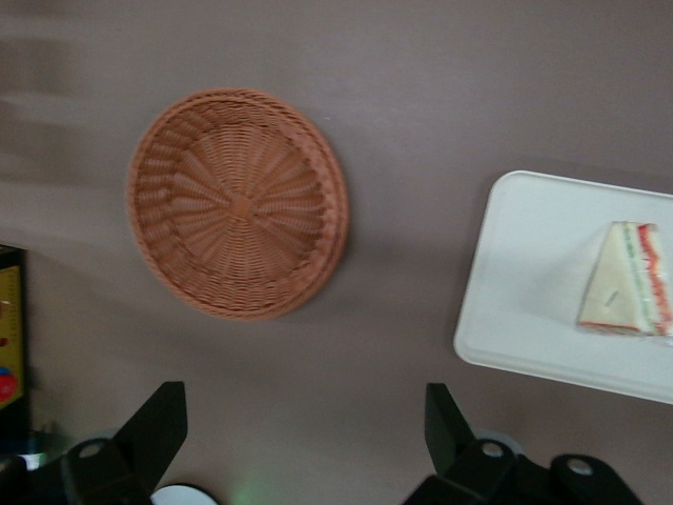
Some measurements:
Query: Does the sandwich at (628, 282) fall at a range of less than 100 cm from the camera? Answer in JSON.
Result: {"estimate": true}
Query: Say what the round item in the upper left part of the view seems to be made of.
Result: It seems to be made of woven wicker or a similar material.
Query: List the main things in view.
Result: Basket, tray, sandwich, black and yellow object, gripper fingers
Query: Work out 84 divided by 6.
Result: 14
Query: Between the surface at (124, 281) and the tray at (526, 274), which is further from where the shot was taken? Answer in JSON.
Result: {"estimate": "surface at (124, 281)"}
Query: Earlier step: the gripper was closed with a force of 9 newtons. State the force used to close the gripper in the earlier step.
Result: 9 newtons
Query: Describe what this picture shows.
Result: A robot's gripper is above a grey surface holding a round woven basket, a white tray with a wrapped wedge-shaped sandwich on it, and part of a black and yellow object at the left edge.
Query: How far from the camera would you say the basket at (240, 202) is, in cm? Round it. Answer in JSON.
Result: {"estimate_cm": 55}
